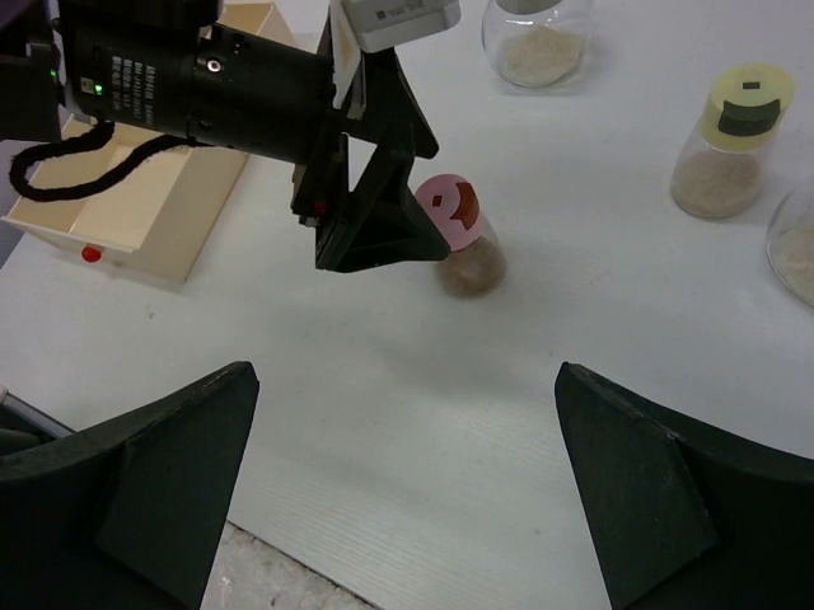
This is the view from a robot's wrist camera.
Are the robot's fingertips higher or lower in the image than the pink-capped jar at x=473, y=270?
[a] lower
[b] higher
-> [a] lower
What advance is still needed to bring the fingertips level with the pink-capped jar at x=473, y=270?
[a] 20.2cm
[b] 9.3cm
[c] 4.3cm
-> [a] 20.2cm
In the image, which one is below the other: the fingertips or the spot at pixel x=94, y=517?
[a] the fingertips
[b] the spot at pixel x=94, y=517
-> [b] the spot at pixel x=94, y=517
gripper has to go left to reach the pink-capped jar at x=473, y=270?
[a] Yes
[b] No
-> [b] No
